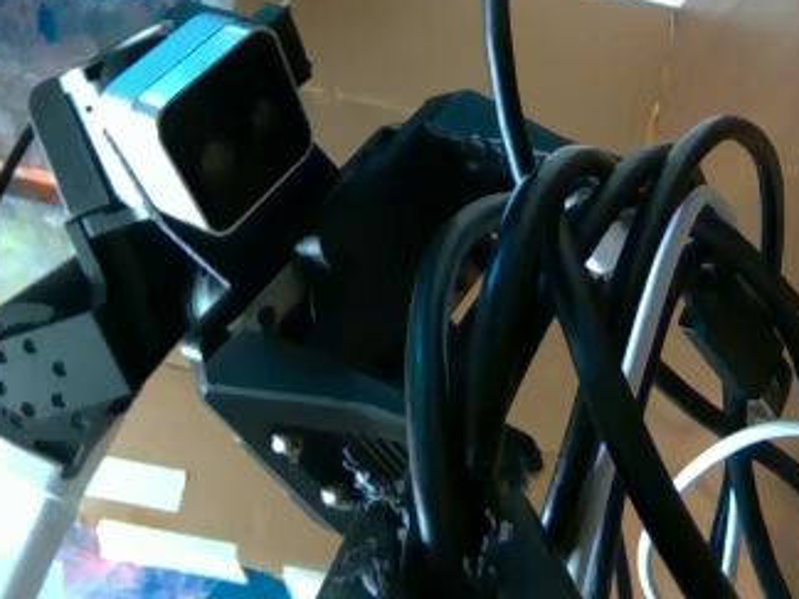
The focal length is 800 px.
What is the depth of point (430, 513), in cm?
8.2
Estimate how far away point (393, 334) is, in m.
0.233
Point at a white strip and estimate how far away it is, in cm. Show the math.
Location: (139, 546)
Endpoints: (100, 538), (238, 562)
Apparent span = √((238 - 100)² + (562 - 538)²) = 140 px
Real span ≈ 16.5 cm
Distance from the camera = focal length · real span / apparent span = 800 · 16.5 / 140 = 94.3 cm
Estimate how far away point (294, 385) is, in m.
0.184
